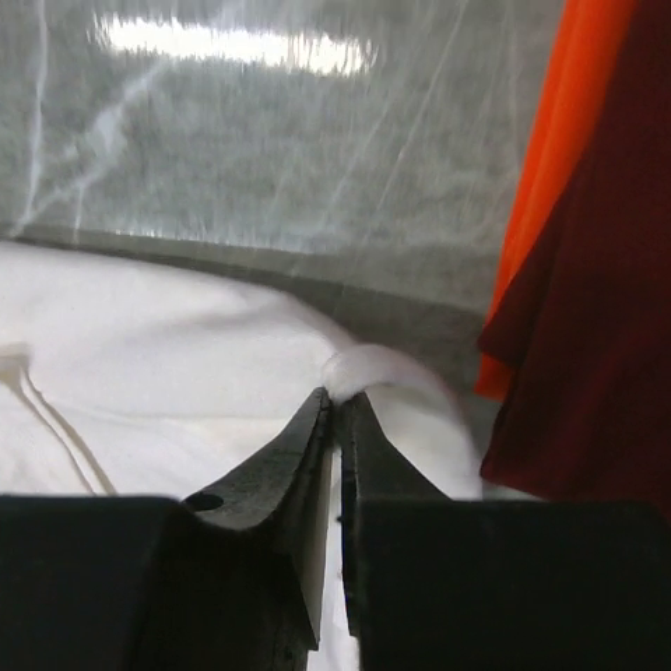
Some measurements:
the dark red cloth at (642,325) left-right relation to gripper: right
